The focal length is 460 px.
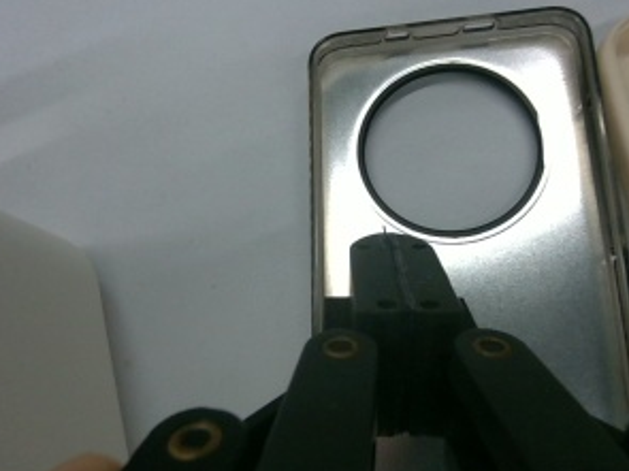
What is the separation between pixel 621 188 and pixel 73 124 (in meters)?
0.173

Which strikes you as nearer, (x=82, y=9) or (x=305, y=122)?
(x=305, y=122)

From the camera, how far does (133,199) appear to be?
15.1cm

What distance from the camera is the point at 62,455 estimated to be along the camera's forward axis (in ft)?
0.319

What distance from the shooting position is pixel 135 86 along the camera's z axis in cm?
16.3

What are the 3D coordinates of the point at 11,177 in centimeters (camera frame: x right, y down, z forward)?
(-10.1, -1.9, 16.3)

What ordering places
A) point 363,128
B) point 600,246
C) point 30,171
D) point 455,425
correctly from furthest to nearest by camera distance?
point 30,171 → point 363,128 → point 600,246 → point 455,425

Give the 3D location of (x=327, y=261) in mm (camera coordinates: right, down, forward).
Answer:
(4, 7, 132)

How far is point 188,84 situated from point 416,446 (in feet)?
0.432

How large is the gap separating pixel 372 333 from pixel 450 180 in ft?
0.233

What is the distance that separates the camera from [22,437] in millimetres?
89

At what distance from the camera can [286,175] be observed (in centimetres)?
14.2

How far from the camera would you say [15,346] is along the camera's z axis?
9.6 centimetres

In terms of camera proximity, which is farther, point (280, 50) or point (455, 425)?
point (280, 50)

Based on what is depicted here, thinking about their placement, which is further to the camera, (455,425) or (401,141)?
(401,141)

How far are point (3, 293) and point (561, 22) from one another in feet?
0.522

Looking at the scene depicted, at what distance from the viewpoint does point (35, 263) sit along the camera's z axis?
111 millimetres

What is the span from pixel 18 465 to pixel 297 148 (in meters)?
0.102

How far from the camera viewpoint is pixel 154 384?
0.436 feet

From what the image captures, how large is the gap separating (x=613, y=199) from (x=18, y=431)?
0.474 ft

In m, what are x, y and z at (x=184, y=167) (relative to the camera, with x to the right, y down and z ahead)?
(-0.041, -0.022, 0.151)

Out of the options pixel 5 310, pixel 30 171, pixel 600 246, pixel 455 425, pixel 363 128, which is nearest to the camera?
pixel 455 425

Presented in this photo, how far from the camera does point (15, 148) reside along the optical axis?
0.166 meters
